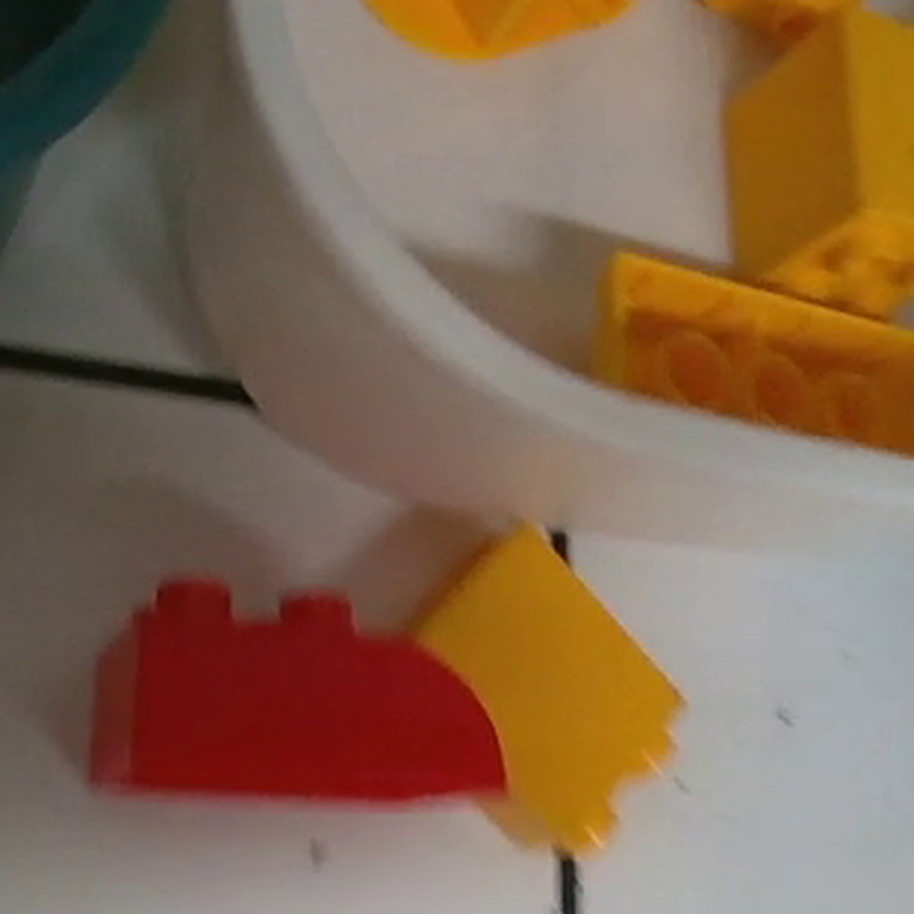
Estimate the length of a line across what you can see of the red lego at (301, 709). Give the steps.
Actual size ≈ 2.6 cm
Edges: (296, 796), (308, 593)
Size in pixels = √((308 − 296)² + (796 − 593)²) = 203 px
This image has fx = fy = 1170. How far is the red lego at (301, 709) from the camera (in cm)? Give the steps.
Distance from the camera = focal length × actual size ÷ size in pixels = 1170 × 2.6 ÷ 203 = 15.0 cm
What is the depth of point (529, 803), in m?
0.166
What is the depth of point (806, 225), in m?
0.198
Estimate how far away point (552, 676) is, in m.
0.170
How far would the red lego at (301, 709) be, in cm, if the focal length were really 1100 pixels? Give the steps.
Distance from the camera = focal length × actual size ÷ size in pixels = 1100 × 2.6 ÷ 203 = 14.1 cm
